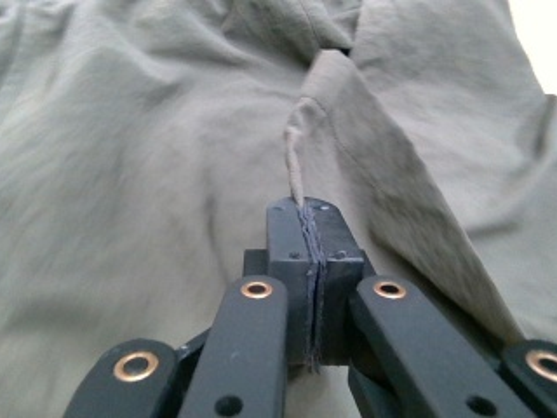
If I'm looking through this camera, how far away is the spot at pixel (x=489, y=235) in inches?
8.7

dist the spot at pixel (x=489, y=235) to the spot at pixel (x=127, y=46) in inches?
9.7

depth of the spot at pixel (x=540, y=101)
I need it in inches.
11.4

From where this photo was taken, how far away is the spot at pixel (x=467, y=229) in inches?
8.5

